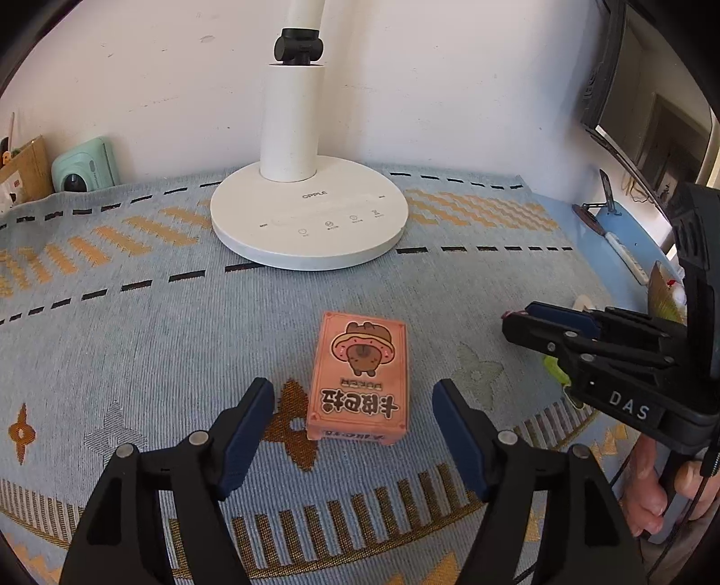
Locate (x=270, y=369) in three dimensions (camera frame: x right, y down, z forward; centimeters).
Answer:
(-4.1, 2.9, 12.9)

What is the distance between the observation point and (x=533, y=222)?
287 millimetres

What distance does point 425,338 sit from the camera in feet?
0.510

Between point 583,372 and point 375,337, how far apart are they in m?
0.097

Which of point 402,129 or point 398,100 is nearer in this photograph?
point 398,100

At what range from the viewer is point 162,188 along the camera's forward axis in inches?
8.44

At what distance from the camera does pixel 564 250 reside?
0.868 feet

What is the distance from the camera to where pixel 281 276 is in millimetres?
167

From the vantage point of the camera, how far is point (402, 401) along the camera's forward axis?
0.109 m

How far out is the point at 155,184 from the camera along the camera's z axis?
0.706 ft

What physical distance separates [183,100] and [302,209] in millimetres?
179

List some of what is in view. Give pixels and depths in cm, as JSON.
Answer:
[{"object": "orange cartoon box", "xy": [361, 372], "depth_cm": 11.4}]

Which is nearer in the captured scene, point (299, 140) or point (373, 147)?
point (299, 140)

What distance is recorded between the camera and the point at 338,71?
192mm

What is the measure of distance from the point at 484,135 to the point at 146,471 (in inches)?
16.80

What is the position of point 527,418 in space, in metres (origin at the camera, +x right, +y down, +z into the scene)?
(0.103, 0.064, 0.131)

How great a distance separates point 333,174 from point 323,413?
0.202 metres

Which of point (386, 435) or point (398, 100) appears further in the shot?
point (398, 100)
